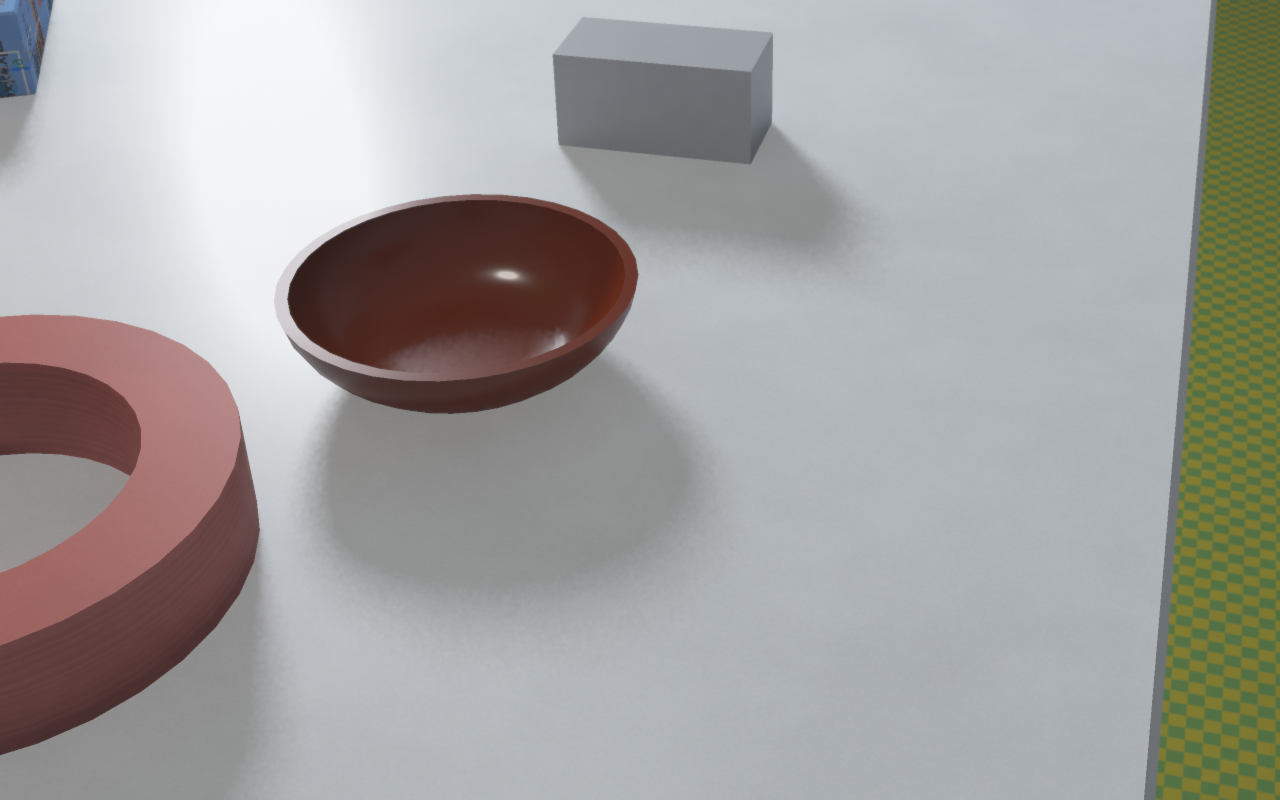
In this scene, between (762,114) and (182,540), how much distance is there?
236 millimetres

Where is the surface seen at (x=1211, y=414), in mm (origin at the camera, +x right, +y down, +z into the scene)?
(632, 16, 1908)

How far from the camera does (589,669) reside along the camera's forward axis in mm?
319

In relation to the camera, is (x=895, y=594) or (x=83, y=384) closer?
(x=895, y=594)

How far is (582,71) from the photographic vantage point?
482 millimetres

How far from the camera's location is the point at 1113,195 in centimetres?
46.2

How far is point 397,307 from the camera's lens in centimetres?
41.7

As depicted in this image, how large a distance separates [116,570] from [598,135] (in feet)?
0.74

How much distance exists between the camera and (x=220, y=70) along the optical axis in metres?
0.55

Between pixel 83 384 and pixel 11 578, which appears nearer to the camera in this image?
pixel 11 578

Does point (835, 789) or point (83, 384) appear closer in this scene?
point (835, 789)

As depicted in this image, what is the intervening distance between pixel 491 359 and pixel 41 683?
13.3cm

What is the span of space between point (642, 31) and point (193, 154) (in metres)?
0.14

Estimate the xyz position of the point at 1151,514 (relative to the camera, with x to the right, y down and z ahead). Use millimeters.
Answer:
(104, 23, 350)

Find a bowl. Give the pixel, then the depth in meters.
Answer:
(457, 300), 0.421 meters

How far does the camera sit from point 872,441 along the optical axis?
14.73 inches

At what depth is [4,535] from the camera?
35.7 cm

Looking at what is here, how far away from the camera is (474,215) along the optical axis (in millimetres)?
426
